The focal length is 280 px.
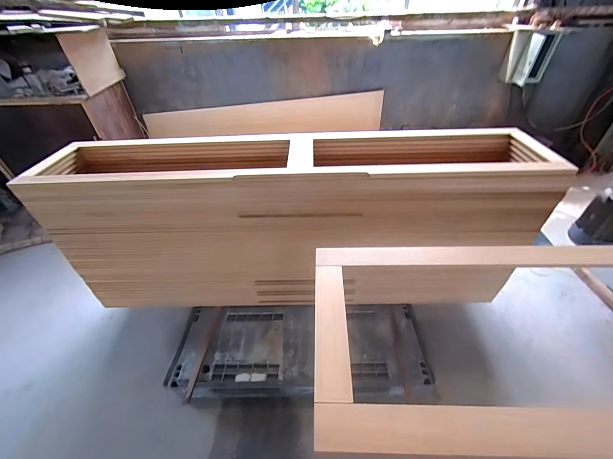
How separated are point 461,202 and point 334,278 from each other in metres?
0.76

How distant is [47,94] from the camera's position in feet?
6.49

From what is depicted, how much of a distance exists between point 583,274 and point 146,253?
2557mm

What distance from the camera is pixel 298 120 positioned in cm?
276.2

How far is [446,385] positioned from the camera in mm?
1274

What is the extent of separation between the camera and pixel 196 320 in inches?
54.58

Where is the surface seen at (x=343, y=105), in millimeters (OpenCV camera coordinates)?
(346, -1162, 2659)

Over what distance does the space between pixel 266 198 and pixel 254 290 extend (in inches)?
22.16

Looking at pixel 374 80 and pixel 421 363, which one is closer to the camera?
pixel 421 363

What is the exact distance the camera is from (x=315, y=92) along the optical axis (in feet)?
8.57

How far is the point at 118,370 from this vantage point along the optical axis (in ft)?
4.46

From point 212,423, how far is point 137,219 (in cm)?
96.5

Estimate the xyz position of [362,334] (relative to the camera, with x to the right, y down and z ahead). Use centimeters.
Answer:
(27.0, 51.4, 134.6)

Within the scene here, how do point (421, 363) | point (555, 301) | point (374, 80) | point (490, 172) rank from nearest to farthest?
point (490, 172)
point (421, 363)
point (555, 301)
point (374, 80)

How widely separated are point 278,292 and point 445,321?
0.89m

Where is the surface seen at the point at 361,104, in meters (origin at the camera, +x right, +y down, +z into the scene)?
(0.511, -1.170, 2.641)

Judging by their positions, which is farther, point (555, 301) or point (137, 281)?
point (555, 301)

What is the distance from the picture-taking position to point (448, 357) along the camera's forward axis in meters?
1.35

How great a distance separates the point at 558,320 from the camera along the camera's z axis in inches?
60.67

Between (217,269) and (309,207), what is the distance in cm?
69.8

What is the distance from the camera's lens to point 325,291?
0.57 m

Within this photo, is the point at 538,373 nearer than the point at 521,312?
Yes

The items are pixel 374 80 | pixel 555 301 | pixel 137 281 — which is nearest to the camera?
pixel 137 281
